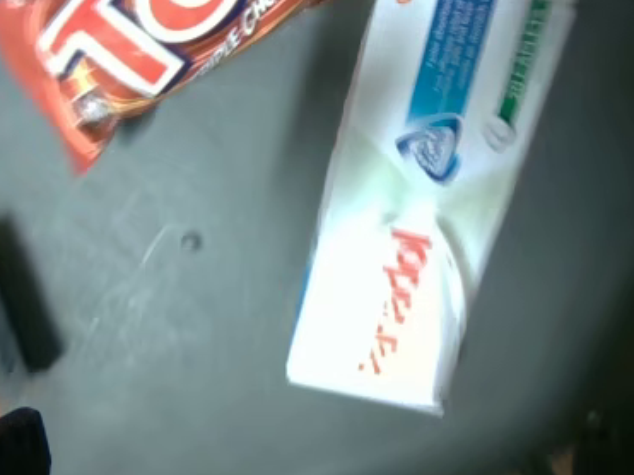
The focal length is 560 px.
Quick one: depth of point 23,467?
about 8.7 centimetres

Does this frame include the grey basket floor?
yes

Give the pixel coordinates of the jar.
I can't see the jar here.

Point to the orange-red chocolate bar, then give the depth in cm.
152,21, 13.7 centimetres

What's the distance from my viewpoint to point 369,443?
about 19.6 centimetres

